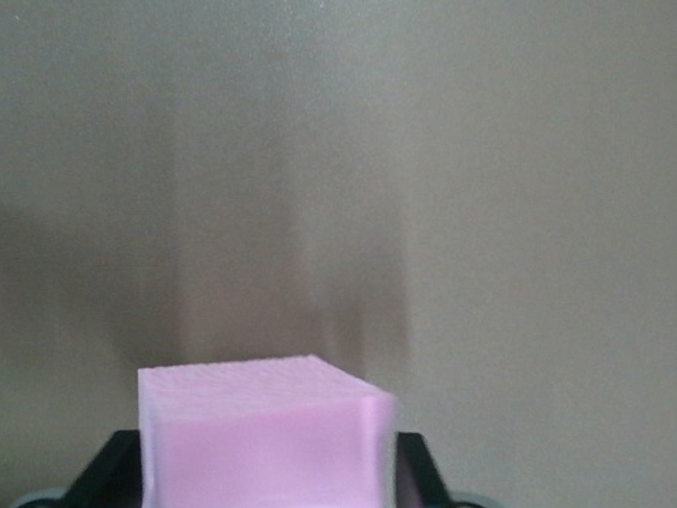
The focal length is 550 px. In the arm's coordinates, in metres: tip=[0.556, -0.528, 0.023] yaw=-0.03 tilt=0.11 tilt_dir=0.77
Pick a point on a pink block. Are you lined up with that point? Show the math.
Pink block: at (263, 464)
Going straight down, the gripper lands at: (267, 473)
Error right in the image ≈ -0.001 m
Error up in the image ≈ 0.010 m
Image right, in the arm's axes = (cos(yaw), sin(yaw)) = (cos(-0.03), sin(-0.03)) = (1.000, -0.030)
Image up, in the arm's axes = (-sin(yaw), cos(yaw)) = (0.030, 1.000)
Move = error right * image right + error up * image up = -0.001 * (1.000, -0.030) + 0.010 * (0.030, 1.000) = (-0.001, 0.010) m
Goal = tip + move = (0.556, -0.528) + (-0.001, 0.010) = (0.555, -0.518) m
Length of the move = sqrt((-0.001)^2 + 0.010^2) = 0.010 m
Lined up (within 0.02 m)? 0.010 < 0.02, so yes
